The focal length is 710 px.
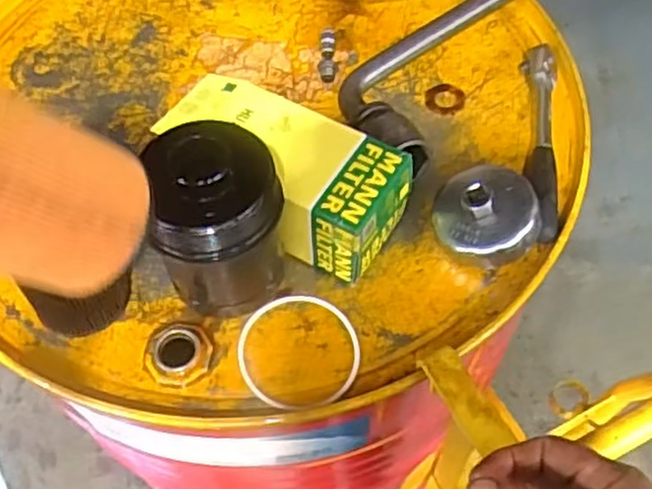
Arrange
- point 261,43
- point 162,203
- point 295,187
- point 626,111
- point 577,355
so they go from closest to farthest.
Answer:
point 162,203 < point 295,187 < point 261,43 < point 577,355 < point 626,111

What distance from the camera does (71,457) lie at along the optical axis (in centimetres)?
138.9

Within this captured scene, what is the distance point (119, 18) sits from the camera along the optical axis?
69.3 centimetres

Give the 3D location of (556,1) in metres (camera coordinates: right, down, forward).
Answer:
(0.604, -0.638, 1.889)

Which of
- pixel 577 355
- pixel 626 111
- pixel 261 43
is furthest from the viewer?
pixel 626 111

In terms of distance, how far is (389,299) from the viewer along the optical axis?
532 mm

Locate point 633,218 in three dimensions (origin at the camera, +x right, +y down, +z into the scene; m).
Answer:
(0.667, -0.056, 1.566)

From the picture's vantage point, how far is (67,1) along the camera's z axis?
70.6 centimetres

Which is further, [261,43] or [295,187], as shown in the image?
[261,43]

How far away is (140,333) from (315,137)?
0.630 feet

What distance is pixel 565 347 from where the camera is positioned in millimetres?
1449

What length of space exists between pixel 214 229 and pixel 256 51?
0.290 m

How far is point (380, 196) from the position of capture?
0.493 metres

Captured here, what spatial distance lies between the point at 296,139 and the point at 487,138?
0.605ft

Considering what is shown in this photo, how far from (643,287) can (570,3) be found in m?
0.804

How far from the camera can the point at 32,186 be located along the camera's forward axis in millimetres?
265

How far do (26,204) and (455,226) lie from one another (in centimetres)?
34.3

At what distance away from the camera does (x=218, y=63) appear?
66.2cm

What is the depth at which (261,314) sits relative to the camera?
52.6 centimetres

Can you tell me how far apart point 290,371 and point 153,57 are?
340 millimetres

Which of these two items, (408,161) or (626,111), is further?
(626,111)

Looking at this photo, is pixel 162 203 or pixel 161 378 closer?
pixel 162 203

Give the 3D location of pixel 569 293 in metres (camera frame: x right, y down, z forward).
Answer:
(0.494, 0.100, 1.463)
